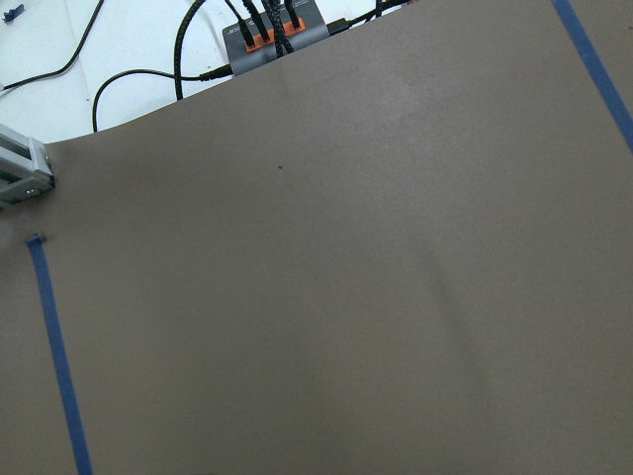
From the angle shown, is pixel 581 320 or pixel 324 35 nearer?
pixel 581 320

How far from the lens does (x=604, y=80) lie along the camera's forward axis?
0.976 feet

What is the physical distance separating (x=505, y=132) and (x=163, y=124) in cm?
23.9

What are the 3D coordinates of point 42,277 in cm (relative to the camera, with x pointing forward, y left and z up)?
(32.5, 19.6, -3.0)

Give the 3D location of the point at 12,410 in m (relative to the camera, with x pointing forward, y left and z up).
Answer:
(0.309, 0.207, -0.118)

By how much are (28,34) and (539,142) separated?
1.745ft

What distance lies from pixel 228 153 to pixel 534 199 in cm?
20.6

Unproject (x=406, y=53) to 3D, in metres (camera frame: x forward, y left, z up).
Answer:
(0.320, -0.062, 0.128)

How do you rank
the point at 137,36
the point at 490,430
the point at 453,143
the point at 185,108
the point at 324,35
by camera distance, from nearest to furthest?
the point at 490,430
the point at 453,143
the point at 185,108
the point at 324,35
the point at 137,36

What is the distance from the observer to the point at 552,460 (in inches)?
10.23

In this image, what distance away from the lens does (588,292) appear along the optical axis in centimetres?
27.5

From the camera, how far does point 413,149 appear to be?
306 millimetres

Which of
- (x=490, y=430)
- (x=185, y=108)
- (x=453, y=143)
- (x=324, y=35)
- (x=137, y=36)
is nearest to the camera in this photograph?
(x=490, y=430)

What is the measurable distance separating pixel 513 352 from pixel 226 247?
19.3 centimetres

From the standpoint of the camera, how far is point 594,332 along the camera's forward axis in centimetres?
27.0

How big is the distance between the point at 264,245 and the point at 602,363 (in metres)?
0.217

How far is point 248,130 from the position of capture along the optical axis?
12.81 inches

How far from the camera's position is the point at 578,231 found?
0.282 metres

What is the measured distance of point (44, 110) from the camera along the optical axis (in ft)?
1.573

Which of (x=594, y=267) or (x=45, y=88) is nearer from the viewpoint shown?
(x=594, y=267)

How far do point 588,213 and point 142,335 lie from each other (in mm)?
298

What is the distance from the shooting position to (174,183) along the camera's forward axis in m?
0.325

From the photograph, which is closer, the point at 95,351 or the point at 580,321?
the point at 580,321
